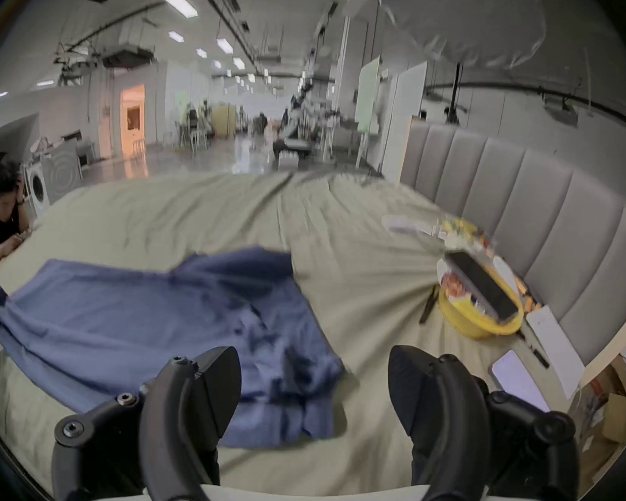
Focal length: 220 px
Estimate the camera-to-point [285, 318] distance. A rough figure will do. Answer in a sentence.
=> Point [285, 318] lies at roughly 0.28 m from the camera.
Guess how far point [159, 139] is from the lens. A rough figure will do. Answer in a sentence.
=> In this image, the depth of point [159, 139] is roughly 4.93 m.
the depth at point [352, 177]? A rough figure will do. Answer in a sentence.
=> The camera is separated from point [352, 177] by 0.96 m.
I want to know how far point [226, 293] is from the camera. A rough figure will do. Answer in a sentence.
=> Point [226, 293] appears at a camera distance of 0.27 m.
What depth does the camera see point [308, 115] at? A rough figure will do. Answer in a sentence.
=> Seen from the camera, point [308, 115] lies at a depth of 3.49 m.
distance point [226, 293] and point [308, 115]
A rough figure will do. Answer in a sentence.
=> The direct distance between point [226, 293] and point [308, 115] works out to 4.11 m.
